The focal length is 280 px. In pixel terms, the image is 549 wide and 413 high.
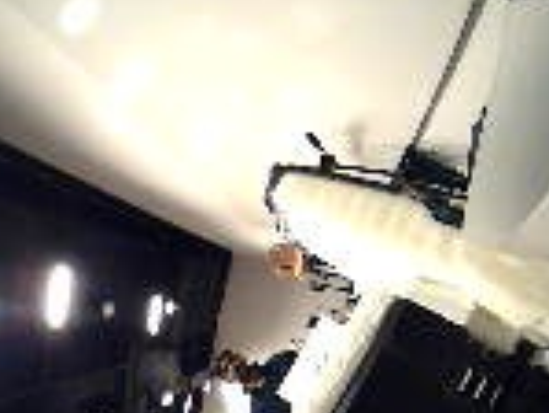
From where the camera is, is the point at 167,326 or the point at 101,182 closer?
the point at 101,182

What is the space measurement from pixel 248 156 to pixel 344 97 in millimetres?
749

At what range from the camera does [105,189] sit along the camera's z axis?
3007 millimetres

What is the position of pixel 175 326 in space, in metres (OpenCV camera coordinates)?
(-1.899, 2.162, 4.847)

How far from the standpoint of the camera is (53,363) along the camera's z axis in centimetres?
251.4

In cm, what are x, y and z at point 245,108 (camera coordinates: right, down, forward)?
(-12.0, -40.3, 117.1)

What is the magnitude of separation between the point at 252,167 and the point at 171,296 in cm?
387.4

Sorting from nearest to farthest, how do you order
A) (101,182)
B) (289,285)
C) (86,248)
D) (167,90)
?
(167,90) → (101,182) → (86,248) → (289,285)

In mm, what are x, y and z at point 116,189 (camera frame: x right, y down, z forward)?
(-1696, -239, 2897)

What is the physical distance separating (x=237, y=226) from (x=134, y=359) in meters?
2.561

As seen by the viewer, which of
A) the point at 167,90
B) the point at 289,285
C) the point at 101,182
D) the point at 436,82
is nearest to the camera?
the point at 436,82

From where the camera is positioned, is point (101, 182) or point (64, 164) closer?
point (64, 164)

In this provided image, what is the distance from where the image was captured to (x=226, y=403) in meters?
5.185

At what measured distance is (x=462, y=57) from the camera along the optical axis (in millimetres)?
645

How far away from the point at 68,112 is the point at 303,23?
52.47 inches

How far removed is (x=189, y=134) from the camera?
1476 millimetres

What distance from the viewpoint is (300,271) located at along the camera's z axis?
263.6cm

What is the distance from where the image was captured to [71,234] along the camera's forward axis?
9.756ft

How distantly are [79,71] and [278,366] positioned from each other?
6.150 feet

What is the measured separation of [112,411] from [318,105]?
4740 millimetres

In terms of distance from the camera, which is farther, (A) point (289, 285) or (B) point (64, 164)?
(A) point (289, 285)

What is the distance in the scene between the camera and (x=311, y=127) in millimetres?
1206

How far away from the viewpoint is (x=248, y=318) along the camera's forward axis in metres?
6.164
